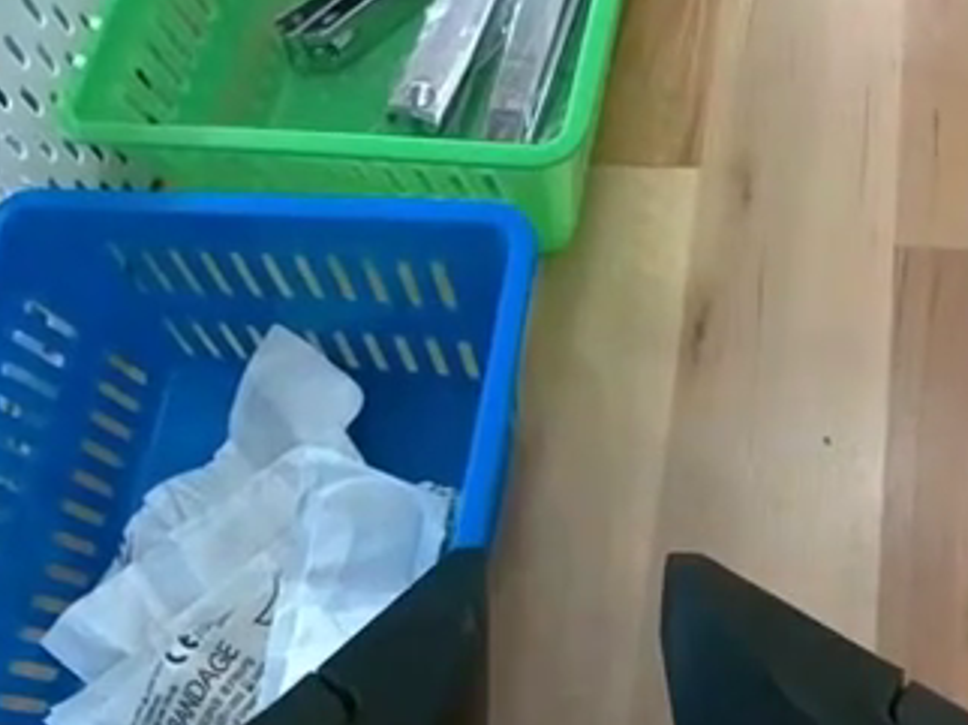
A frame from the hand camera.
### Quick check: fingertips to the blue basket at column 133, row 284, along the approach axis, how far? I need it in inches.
Looking down the gripper's axis, the fingertips are behind the blue basket at column 133, row 284 by 4.4 inches.

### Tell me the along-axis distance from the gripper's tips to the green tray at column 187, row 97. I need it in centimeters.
The forward offset of the green tray at column 187, row 97 from the gripper's fingertips along the tool axis is 14.8 centimeters.

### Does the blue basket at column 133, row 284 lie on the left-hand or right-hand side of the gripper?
Relative to my fingers, the blue basket at column 133, row 284 is on my left.

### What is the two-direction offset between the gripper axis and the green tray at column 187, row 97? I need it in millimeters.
Aligning the claw with the green tray at column 187, row 97 in the end effector's frame takes 83 millimeters to the left and 54 millimeters up.

